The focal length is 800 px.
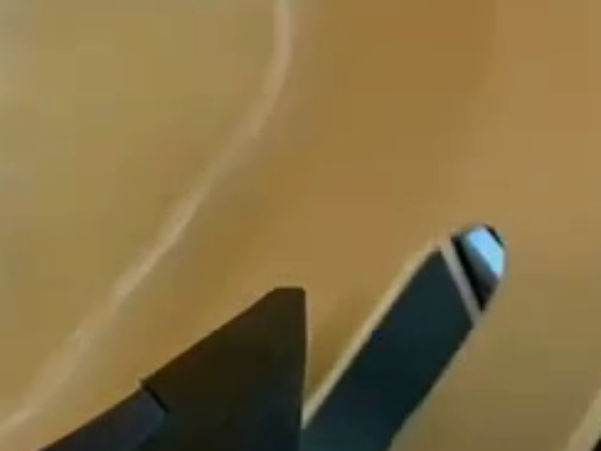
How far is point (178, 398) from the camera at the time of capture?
0.241 feet

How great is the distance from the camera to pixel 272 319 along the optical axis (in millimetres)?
94

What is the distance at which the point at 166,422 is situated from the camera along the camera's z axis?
0.069m

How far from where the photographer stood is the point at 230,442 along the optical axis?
2.73 inches

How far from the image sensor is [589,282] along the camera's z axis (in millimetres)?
90

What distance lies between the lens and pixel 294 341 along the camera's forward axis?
0.301 feet

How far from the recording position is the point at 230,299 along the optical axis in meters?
0.173
